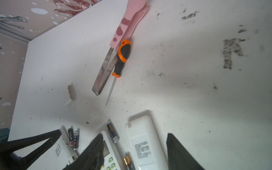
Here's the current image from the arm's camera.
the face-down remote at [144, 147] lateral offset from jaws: Right: 0.6 inches
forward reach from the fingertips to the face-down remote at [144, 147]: 1.5 inches
